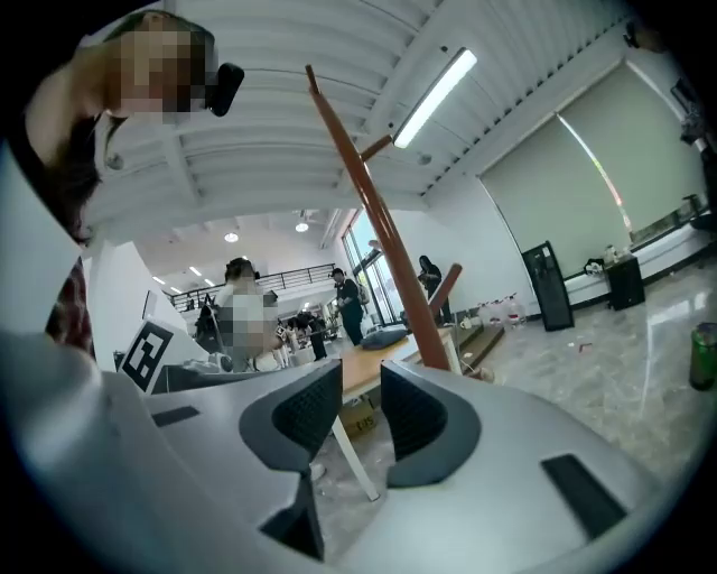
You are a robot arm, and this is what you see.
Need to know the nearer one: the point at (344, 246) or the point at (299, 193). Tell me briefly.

The point at (299, 193).

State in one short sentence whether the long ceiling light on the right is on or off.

The long ceiling light is on.

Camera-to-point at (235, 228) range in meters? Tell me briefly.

It's roughly 6.1 m from the lens.

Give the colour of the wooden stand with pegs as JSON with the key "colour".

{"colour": "brown"}

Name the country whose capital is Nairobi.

Kenya

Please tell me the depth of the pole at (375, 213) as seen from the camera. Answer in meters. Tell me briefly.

I'd say 0.2 m.

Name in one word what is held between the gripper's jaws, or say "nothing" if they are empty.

Nothing

